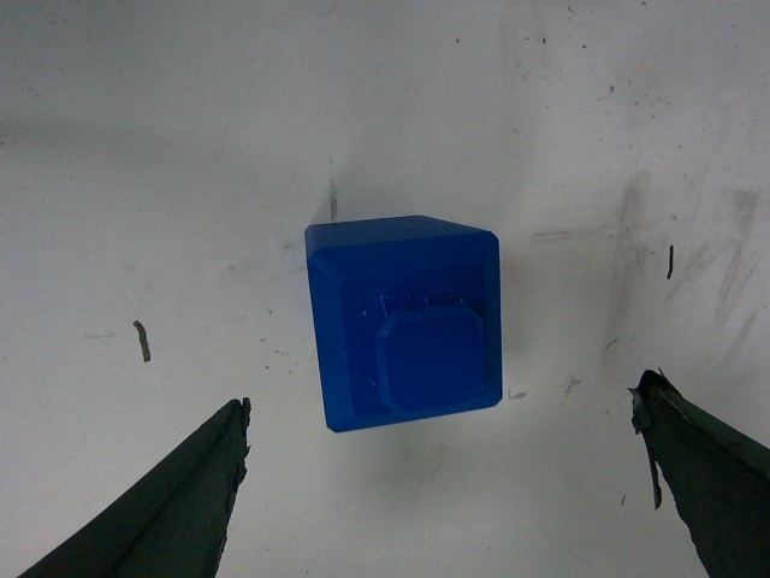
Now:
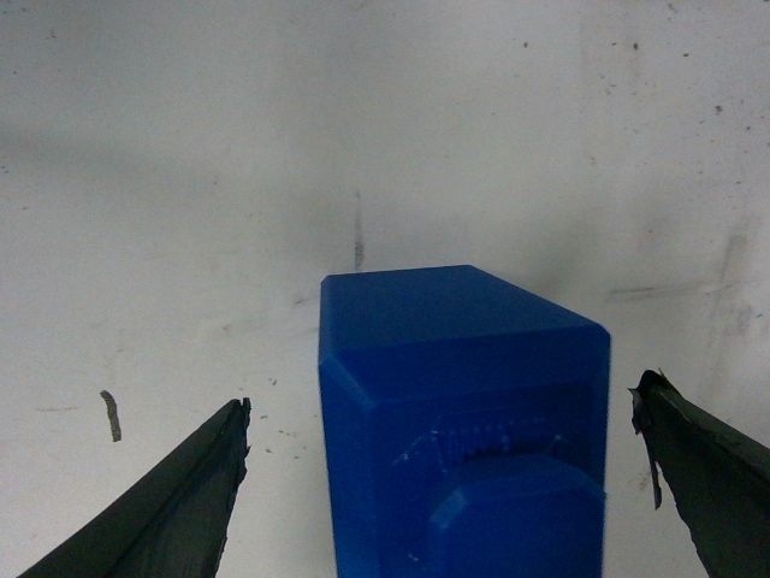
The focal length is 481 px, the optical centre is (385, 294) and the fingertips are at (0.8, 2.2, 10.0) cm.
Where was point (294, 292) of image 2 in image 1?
[283, 239]
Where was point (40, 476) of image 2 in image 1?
[87, 390]
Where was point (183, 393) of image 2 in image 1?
[198, 321]
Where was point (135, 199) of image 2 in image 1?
[156, 168]
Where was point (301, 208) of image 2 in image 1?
[287, 173]
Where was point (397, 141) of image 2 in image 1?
[360, 118]
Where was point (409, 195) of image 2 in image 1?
[371, 161]
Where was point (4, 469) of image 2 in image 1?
[59, 385]
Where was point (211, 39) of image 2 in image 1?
[213, 40]
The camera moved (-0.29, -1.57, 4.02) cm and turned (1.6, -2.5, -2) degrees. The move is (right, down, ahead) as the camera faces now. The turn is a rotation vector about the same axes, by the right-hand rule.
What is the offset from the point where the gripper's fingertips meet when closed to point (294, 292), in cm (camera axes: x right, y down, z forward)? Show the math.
Match in image 1: (283, 239)
Lens distortion: small
Corrected for the turn = (283, 239) rotated by (-1.6, 2.5, 2) degrees = (307, 250)
Disparity in y = 250 - 292 = -42 px
Pixels from centre = 250 - 294 = -44 px
Depth = (focal length * move down - pixels from centre * move ahead) / disparity = (481 * (-1.57) - (-44) * 4.02) / (-42) = (-755.17 - (-176.88)) / (-42) = -578.29 / (-42) = 13.8 cm
Right of the camera = (x - centre x) * depth / focal length = (294 - 385) * 13.8 / 481 = -2.6 cm
Down from the camera = (y - centre y) * depth / focal length = (292 - 294) * 13.8 / 481 = -0.1 cm
From the fingertips = (right, down, depth) - fingertips = (-2.6, -0.1, 13.8) - (0.8, 2.2, 10.0) = (-3.4, -2.3, 3.8) cm
Would closing now pinch that exact spot? no
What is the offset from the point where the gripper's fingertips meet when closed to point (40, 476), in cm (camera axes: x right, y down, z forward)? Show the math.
Match in image 1: (87, 390)
Lens distortion: small
Corrected for the turn = (87, 390) rotated by (-1.6, 2.5, 2) degrees = (110, 391)
Disparity in y = 391 - 476 = -85 px
Pixels from centre = 391 - 294 = 97 px
Depth = (focal length * move down - pixels from centre * move ahead) / disparity = (481 * (-1.57) - 97 * 4.02) / (-85) = (-755.17 - 389.94) / (-85) = -1145.11 / (-85) = 13.5 cm
Right of the camera = (x - centre x) * depth / focal length = (40 - 385) * 13.5 / 481 = -9.7 cm
Down from the camera = (y - centre y) * depth / focal length = (476 - 294) * 13.5 / 481 = 5.1 cm
From the fingertips = (right, down, depth) - fingertips = (-9.7, 5.1, 13.5) - (0.8, 2.2, 10.0) = (-10.5, 2.9, 3.5) cm
Would closing now pinch that exact spot? no
